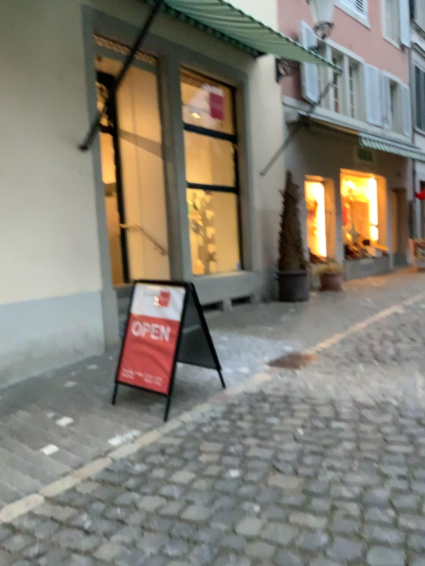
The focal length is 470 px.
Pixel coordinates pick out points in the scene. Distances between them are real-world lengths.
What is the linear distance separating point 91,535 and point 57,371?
2599 millimetres

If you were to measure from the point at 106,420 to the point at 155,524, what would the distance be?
145 cm

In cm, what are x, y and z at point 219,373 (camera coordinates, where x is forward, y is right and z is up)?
(424, 7, -87)

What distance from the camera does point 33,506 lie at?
99.7 inches

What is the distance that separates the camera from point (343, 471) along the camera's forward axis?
2.50 metres

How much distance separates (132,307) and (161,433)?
3.58 ft

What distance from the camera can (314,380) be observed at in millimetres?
4094

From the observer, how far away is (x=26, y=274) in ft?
15.5

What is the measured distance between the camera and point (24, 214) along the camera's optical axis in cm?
468

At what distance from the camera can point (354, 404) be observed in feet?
11.2

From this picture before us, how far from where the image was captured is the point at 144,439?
10.6 feet

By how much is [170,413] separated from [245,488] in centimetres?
132

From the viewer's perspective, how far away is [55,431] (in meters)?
3.44

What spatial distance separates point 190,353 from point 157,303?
0.59 meters

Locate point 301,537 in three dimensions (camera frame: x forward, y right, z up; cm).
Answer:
(201, 38, -111)

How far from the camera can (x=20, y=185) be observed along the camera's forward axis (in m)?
4.63

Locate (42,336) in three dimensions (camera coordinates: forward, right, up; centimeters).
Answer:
(478, -171, -60)

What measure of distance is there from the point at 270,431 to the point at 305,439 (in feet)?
0.95
